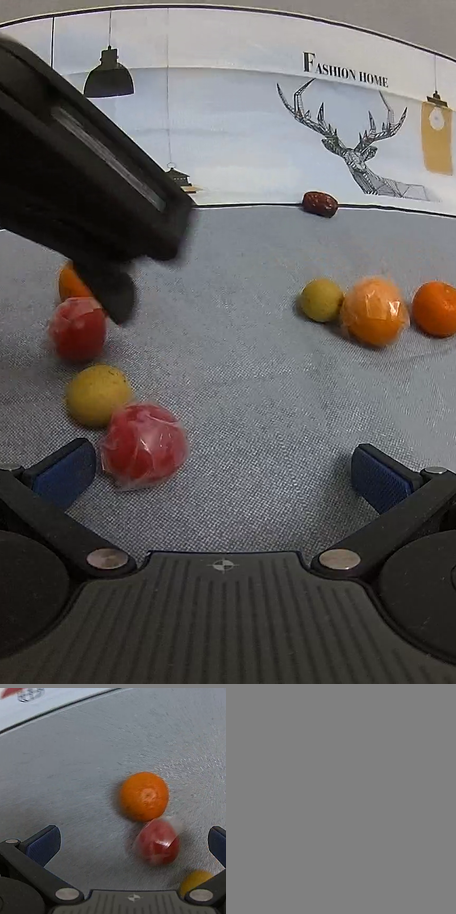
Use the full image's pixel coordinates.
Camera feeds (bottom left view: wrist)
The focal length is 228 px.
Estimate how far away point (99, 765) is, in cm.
19.8
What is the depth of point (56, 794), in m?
0.184
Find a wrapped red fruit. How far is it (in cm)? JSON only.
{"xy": [158, 845], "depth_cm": 14.8}
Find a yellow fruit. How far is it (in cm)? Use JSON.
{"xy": [193, 880], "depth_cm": 14.2}
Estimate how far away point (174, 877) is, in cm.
15.6
